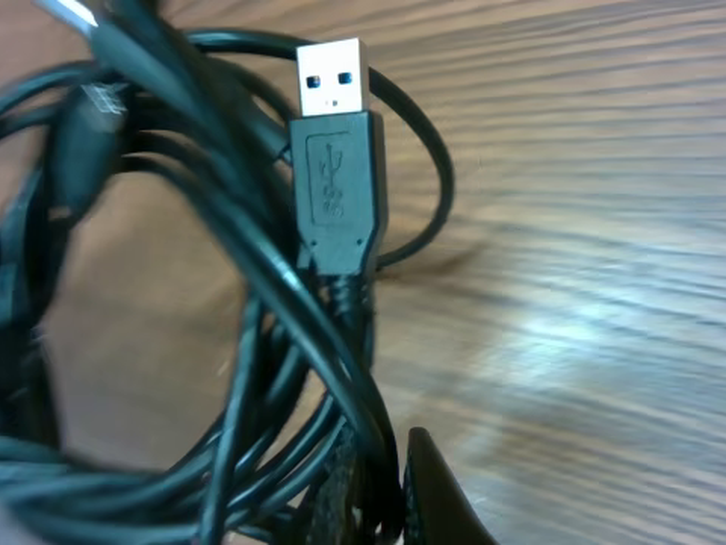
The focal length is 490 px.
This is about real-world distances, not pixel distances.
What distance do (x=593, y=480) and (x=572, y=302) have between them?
2.53 inches

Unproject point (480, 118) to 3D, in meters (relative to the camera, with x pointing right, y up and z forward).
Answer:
(0.053, 0.068, 0.215)

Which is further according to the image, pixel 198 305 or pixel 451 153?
pixel 198 305

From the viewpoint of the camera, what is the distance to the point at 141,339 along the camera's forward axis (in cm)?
26.3

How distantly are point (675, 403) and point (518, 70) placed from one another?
15.0cm

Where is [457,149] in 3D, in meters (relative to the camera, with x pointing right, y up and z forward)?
(0.042, 0.055, 0.216)

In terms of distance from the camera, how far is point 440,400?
195mm

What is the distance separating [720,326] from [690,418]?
0.034m

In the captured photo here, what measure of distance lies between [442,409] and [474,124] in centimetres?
12.4

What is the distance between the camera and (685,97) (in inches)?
7.16

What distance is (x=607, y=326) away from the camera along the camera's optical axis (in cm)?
17.6

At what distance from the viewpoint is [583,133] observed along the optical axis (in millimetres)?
195

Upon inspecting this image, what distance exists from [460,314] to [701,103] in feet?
0.409

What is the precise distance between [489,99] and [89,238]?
23.6 cm

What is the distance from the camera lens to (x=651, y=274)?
0.569 ft

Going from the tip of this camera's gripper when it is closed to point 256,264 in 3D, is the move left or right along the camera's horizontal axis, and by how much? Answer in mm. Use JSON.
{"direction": "left", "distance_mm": 28}

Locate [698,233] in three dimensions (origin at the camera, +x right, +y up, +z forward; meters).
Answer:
(0.123, 0.014, 0.170)

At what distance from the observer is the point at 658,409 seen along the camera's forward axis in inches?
6.44

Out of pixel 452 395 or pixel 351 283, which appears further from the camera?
pixel 452 395

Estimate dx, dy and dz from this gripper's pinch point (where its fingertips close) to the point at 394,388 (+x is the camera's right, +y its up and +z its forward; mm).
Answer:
(6, -14, 109)

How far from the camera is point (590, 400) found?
17.3 cm

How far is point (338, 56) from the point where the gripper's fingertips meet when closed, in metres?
0.077

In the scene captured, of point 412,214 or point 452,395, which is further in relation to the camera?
point 412,214

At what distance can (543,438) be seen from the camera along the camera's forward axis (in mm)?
177

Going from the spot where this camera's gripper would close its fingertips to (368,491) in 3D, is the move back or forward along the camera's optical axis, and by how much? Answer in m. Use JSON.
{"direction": "back", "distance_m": 0.028}

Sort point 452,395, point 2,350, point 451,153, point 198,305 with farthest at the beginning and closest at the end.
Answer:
point 198,305 → point 451,153 → point 452,395 → point 2,350

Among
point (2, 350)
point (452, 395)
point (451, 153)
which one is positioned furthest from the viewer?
point (451, 153)
